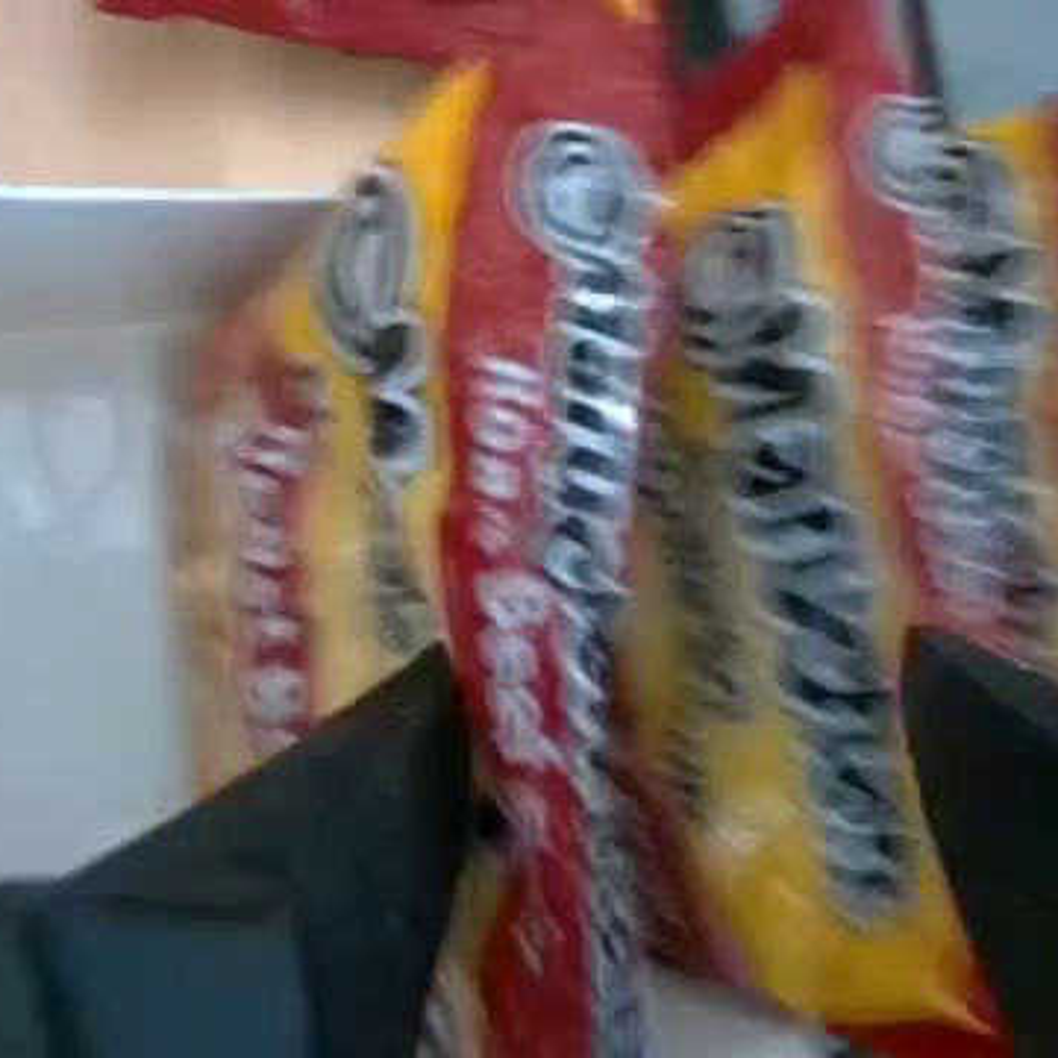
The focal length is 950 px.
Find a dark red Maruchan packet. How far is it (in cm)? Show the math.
Pixel: (562, 254)
Edges: (441, 526), (627, 530)
Span in the image = √((627 − 441)² + (530 − 526)²) = 186 px
Real span ≈ 1.9 cm
Depth = focal length × real span ÷ span in the image = 950 × 1.9 ÷ 186 = 9.7 cm
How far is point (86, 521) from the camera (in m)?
0.165
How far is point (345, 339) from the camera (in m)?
0.103
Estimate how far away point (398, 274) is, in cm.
9.5
